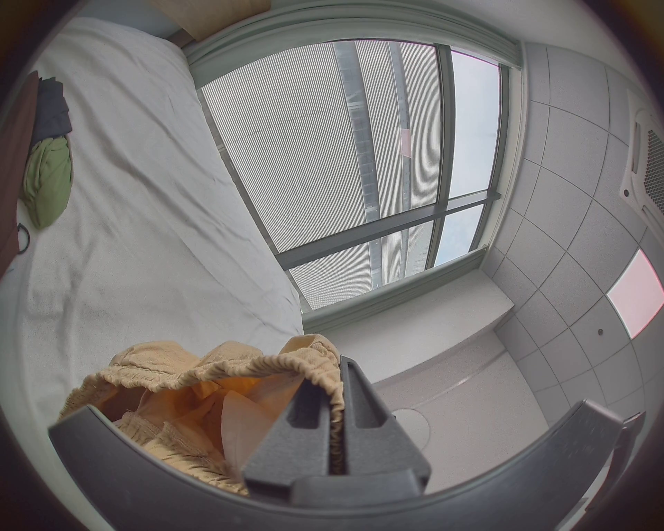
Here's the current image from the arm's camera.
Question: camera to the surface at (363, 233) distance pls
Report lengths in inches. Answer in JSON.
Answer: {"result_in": 59.8}

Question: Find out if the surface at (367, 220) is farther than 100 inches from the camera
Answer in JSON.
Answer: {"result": false}

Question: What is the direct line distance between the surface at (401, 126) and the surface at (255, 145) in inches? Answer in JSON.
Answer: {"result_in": 40.3}

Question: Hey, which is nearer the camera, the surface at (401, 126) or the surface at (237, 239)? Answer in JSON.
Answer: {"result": "surface at (237, 239)"}

